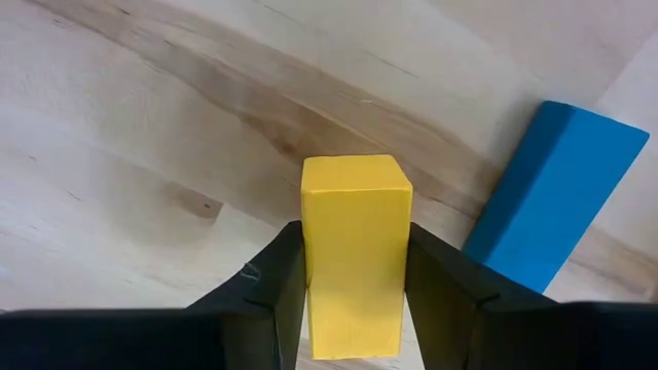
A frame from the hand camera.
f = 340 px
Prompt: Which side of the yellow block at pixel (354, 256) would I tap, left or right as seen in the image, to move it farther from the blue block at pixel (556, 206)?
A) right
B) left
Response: A) right

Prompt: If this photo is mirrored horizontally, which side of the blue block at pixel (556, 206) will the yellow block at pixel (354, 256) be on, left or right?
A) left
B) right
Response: B) right

